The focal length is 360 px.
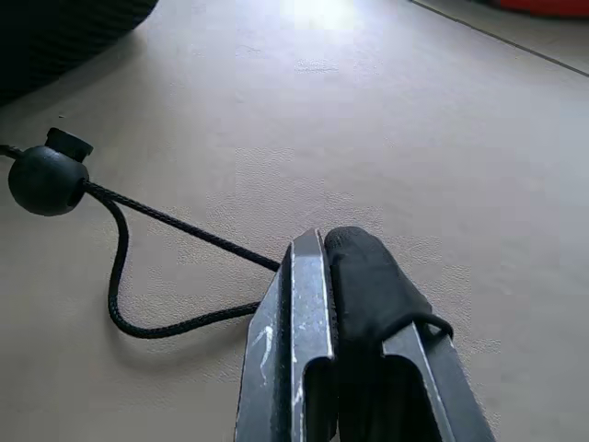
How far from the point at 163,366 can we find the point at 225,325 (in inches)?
0.74

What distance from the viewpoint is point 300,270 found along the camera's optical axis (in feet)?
0.239

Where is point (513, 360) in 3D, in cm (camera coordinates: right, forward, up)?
(5.7, 9.3, -3.6)

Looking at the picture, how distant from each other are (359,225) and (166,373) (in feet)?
0.232

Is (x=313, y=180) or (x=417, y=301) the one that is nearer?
(x=417, y=301)

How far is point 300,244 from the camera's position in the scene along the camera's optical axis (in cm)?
8.4

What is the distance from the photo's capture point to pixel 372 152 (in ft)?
0.438

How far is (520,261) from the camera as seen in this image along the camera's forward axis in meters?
0.108

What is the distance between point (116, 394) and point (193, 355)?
2.1 centimetres

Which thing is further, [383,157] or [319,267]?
[383,157]

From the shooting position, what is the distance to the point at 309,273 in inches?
2.81

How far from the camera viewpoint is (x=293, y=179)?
12.8 centimetres

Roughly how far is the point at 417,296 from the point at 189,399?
6.3 centimetres

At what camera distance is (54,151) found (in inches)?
4.39

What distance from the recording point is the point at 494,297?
0.102m

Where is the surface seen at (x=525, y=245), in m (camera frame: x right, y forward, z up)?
(0.073, 0.111, -0.008)

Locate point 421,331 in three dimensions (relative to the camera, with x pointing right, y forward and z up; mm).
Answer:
(22, 60, -19)

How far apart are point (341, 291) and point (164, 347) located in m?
0.056

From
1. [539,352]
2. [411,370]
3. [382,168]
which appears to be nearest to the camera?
[411,370]

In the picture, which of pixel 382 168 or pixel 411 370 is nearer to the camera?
pixel 411 370

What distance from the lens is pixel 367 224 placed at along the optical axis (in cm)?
11.8

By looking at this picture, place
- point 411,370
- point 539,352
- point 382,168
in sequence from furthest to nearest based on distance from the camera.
point 382,168
point 539,352
point 411,370
